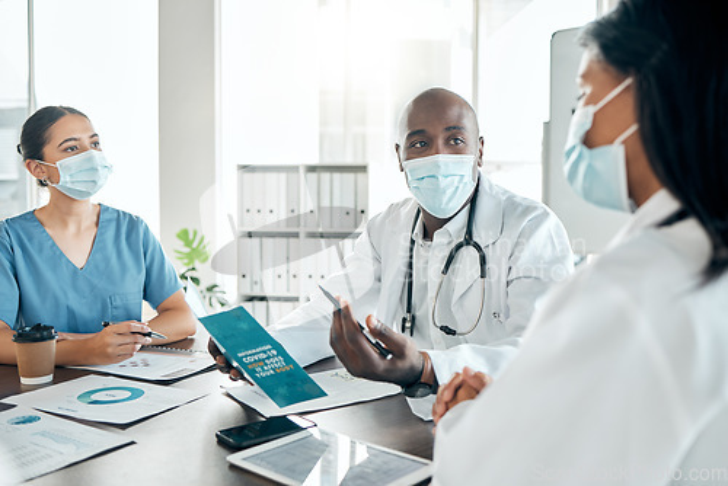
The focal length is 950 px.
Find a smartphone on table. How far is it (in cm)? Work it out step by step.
Position in the image: (262, 431)
Opposite edges: (217, 440), (315, 422)
Apparent size = √((315 - 217)² + (440 - 422)²) = 100 px
Physical size ≈ 13.3 cm
Depth = focal length × physical size / apparent size = 950 × 13.3 / 100 = 126.3 cm
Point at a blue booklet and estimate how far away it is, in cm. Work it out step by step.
Position in the image: (261, 357)
Opposite edges: (213, 315), (312, 399)
Apparent size = √((312 - 213)² + (399 - 315)²) = 130 px
Physical size ≈ 19.2 cm
Depth = focal length × physical size / apparent size = 950 × 19.2 / 130 = 140.3 cm
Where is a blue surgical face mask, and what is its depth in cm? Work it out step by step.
Position in the image: (597, 160)
Opposite edges: (590, 105), (604, 207)
Apparent size = √((604 - 590)² + (207 - 105)²) = 103 px
Physical size ≈ 12.5 cm
Depth = focal length × physical size / apparent size = 950 × 12.5 / 103 = 115.3 cm
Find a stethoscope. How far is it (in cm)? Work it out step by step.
Position in the image: (446, 268)
Opposite edges: (411, 335), (478, 185)
Apparent size = √((478 - 411)² + (335 - 185)²) = 164 px
Physical size ≈ 31.5 cm
Depth = focal length × physical size / apparent size = 950 × 31.5 / 164 = 182.5 cm
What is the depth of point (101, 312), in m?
1.92
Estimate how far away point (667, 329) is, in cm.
90.3
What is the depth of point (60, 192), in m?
1.97
